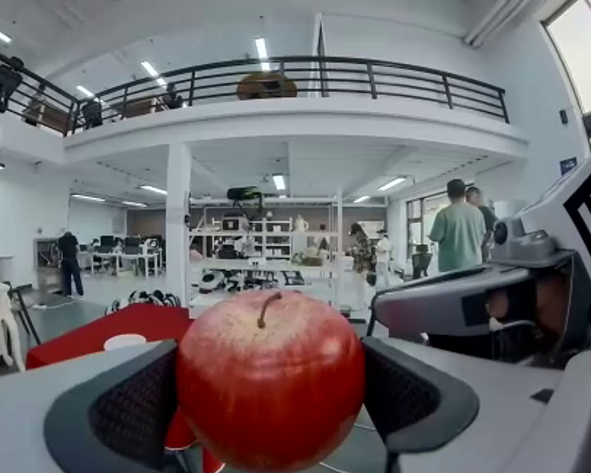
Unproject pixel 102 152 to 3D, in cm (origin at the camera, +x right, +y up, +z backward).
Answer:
(-295.7, 132.7, -253.3)

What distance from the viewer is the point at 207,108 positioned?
96.38 inches

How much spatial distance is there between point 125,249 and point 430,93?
8104mm

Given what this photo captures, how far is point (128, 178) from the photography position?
14.542 feet

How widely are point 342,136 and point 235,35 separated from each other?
4523 mm

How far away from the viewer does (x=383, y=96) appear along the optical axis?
2835mm

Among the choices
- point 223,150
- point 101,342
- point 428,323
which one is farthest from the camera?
point 223,150

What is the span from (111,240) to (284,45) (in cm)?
759.3

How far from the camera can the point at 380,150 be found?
3679mm

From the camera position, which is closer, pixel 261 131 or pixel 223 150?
pixel 261 131

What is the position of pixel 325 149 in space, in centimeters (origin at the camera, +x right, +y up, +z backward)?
(53.1, 150.5, -364.3)

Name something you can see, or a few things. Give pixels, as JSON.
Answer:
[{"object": "red apple", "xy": [268, 379]}, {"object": "plate", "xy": [123, 342]}]

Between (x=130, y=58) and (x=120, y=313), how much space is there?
7.238 metres

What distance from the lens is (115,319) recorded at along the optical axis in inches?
31.94

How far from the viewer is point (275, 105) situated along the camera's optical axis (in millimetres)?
2460

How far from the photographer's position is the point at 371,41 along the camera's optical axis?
2.935 meters

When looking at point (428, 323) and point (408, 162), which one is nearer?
point (428, 323)

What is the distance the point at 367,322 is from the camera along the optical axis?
9.348 ft
